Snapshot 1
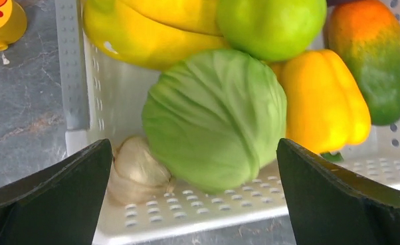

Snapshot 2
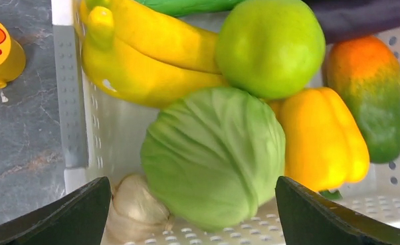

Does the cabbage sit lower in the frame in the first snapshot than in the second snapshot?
no
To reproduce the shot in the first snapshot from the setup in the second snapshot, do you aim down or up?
down
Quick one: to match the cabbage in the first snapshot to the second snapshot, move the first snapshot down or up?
down
